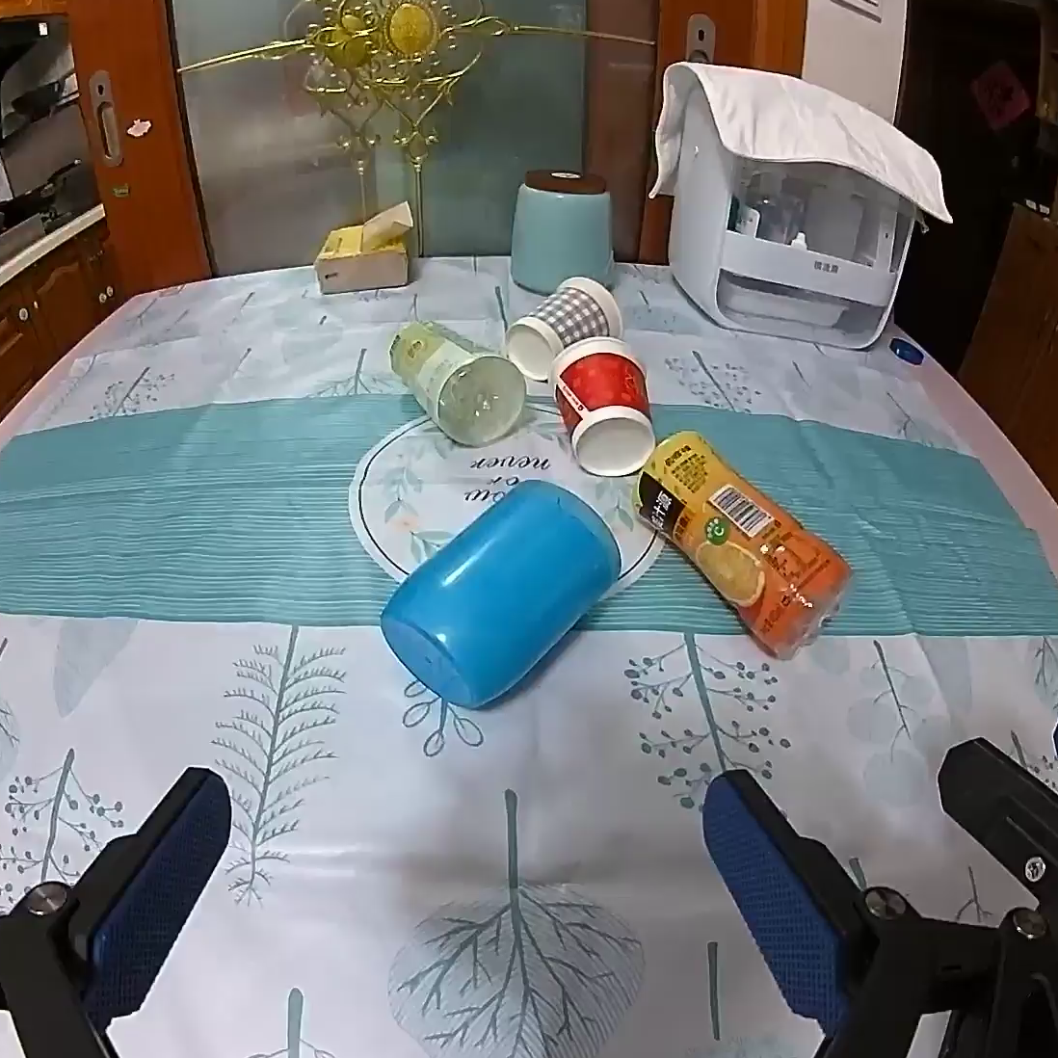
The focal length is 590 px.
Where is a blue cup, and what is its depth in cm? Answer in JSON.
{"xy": [476, 616], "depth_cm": 24.2}
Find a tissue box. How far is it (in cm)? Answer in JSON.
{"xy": [369, 255], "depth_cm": 55.9}
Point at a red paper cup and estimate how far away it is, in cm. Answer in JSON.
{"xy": [599, 377], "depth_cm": 35.0}
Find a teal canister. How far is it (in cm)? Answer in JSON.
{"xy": [562, 229], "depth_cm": 50.6}
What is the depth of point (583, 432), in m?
0.345
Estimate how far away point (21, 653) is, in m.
0.293
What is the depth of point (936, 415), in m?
0.461
